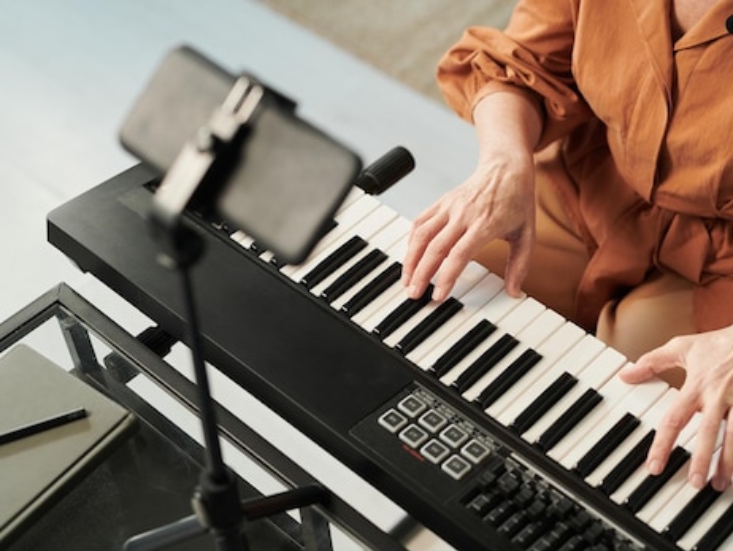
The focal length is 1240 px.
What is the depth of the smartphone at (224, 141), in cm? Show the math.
Edge pixels: (135, 101), (332, 224)
Actual size parallel to the image plane: about 17.3 cm
Apparent size = sqrt((332 - 135)^2 + (224 - 101)^2) = 232 px
Distance from the camera = focal length * actual size / apparent size = 1240 * 17.3 / 232 = 92.5 cm
